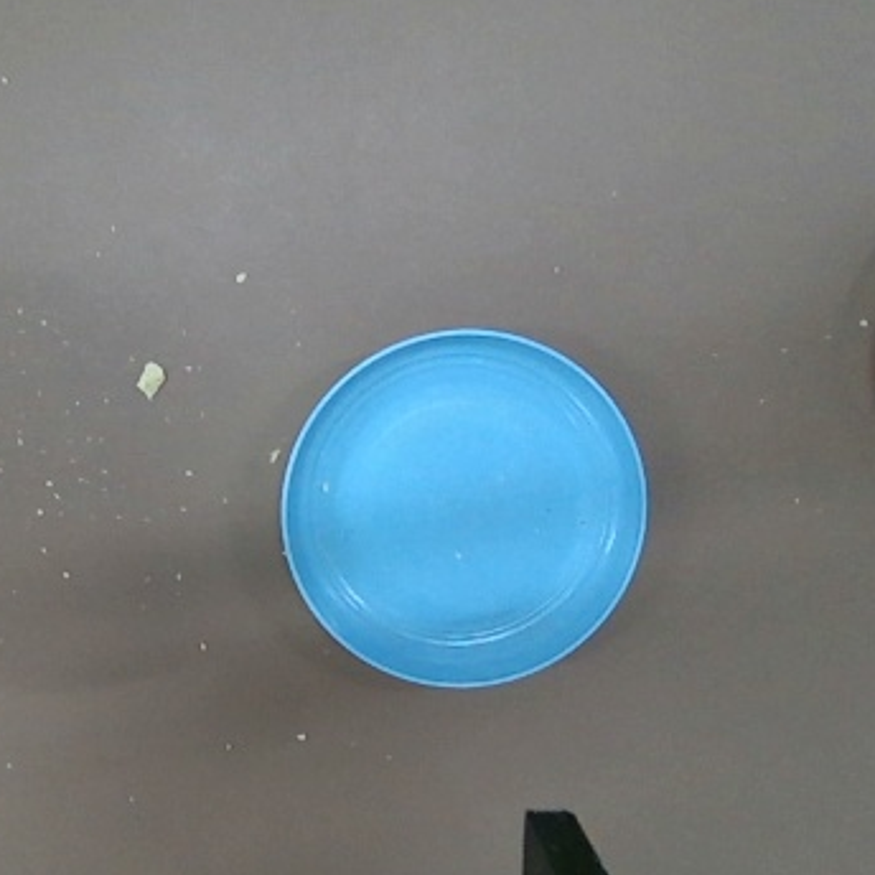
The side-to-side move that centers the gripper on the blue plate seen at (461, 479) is 0.10 m to the right.
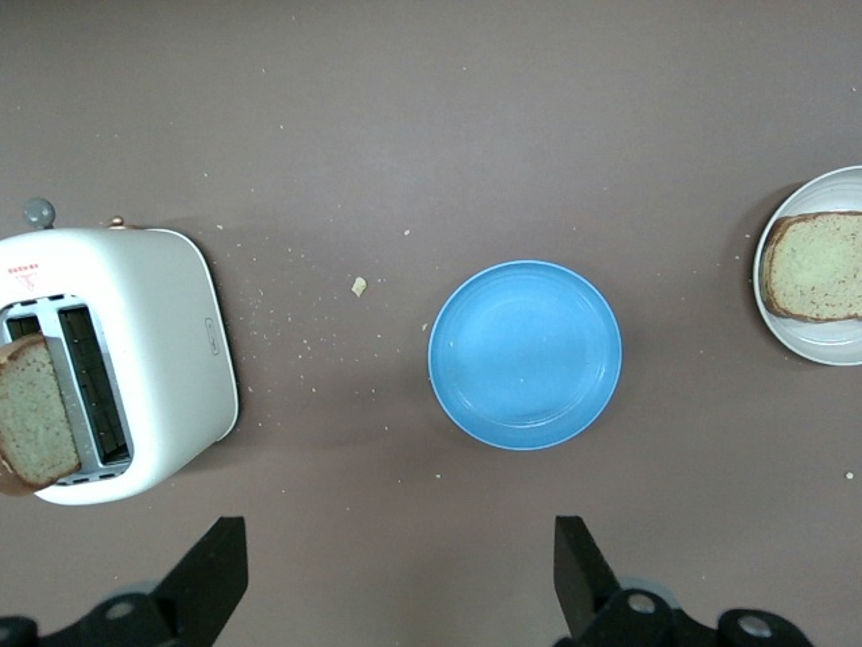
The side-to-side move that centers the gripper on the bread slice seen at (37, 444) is 0.28 m to the left.
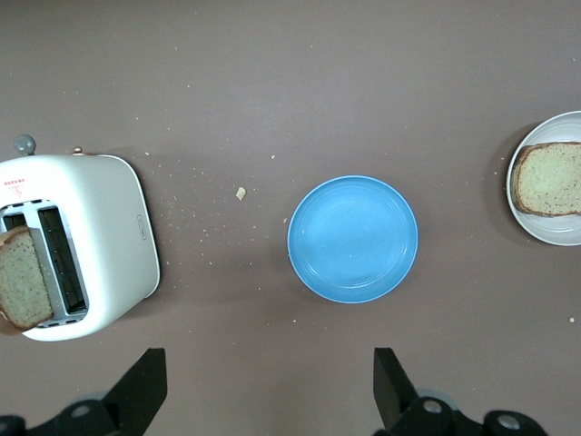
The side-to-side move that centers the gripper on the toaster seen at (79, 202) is 0.23 m to the left.
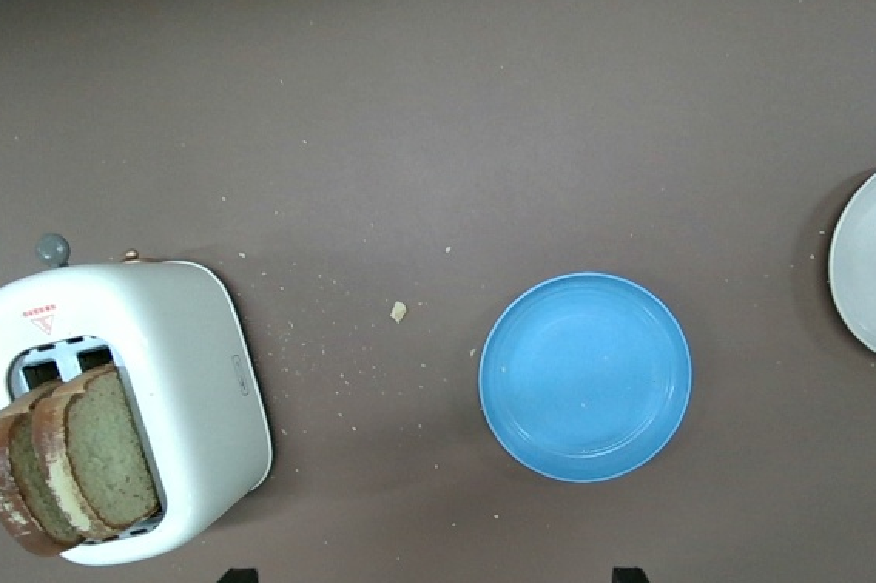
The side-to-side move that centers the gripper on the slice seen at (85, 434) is 0.24 m to the left.
